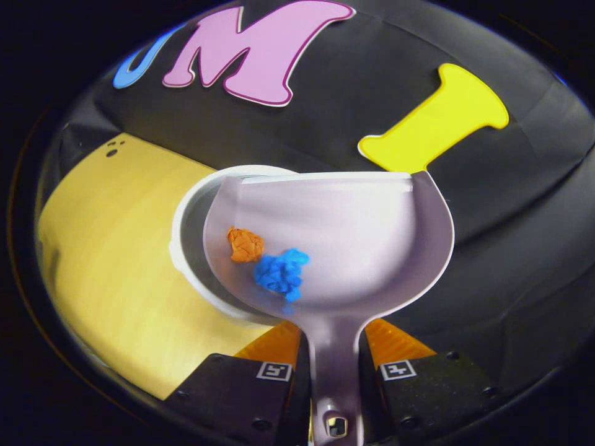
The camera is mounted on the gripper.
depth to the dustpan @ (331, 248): 16.5 centimetres
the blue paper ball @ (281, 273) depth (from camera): 15.9 centimetres
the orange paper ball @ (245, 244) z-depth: 17.5 centimetres
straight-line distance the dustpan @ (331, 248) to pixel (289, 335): 9.0 centimetres
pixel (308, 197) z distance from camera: 18.4 centimetres
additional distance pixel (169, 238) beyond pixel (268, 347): 28.4 centimetres
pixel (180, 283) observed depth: 34.5 centimetres
